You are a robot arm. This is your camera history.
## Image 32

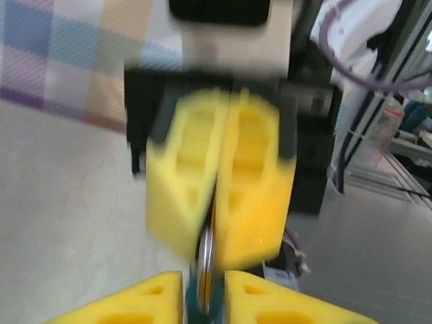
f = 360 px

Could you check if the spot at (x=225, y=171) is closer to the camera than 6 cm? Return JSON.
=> {"estimate": false}
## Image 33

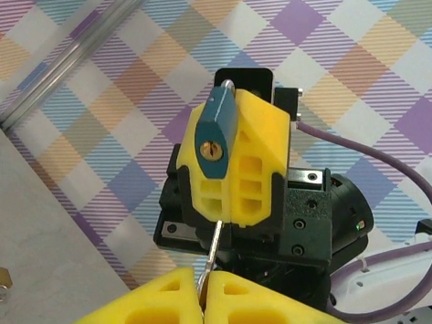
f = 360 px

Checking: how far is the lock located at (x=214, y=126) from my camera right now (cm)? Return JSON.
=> {"estimate_cm": 11.5}
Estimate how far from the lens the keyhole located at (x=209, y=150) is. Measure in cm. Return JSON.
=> {"estimate_cm": 11.9}
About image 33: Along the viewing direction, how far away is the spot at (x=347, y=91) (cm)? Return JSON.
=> {"estimate_cm": 77.7}
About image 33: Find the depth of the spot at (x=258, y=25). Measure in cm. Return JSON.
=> {"estimate_cm": 82.6}
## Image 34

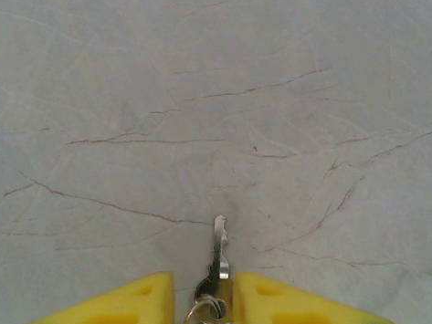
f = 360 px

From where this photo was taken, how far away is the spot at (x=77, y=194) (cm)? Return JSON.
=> {"estimate_cm": 10.7}
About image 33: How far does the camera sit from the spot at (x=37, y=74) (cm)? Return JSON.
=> {"estimate_cm": 84.1}
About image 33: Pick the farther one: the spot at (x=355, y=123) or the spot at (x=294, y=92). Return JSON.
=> {"estimate": "spot at (x=355, y=123)"}
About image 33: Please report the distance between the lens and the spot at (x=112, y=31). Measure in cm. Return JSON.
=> {"estimate_cm": 87.4}
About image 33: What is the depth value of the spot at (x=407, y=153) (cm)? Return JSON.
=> {"estimate_cm": 74.2}
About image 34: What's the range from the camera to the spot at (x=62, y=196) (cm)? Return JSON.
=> {"estimate_cm": 10.7}
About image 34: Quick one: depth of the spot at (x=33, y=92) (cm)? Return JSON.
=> {"estimate_cm": 11.4}
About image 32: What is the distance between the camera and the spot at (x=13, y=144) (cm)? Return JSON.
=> {"estimate_cm": 54.4}
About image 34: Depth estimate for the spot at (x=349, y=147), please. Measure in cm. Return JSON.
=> {"estimate_cm": 11.5}
